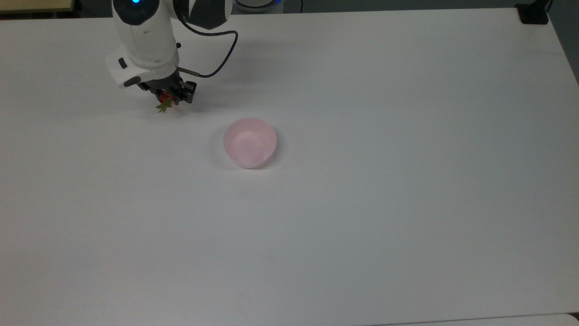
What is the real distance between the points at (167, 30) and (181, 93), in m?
0.25
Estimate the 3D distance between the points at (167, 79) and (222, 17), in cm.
17.3
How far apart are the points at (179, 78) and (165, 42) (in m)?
0.17
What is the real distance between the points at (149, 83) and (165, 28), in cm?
17.5
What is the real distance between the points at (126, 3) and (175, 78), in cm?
22.0
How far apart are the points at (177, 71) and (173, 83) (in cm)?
2.9
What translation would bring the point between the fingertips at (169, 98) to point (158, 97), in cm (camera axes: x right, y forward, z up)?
-1.8, -2.2, 0.1
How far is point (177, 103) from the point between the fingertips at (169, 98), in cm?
3.0
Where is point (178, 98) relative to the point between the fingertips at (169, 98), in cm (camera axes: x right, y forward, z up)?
3.4, -4.3, -0.6
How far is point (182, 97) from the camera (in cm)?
88.5
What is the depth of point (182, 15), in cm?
68.8
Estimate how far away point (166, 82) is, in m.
0.79
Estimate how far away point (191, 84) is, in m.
0.85
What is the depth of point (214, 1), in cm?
66.4
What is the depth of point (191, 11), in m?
0.68
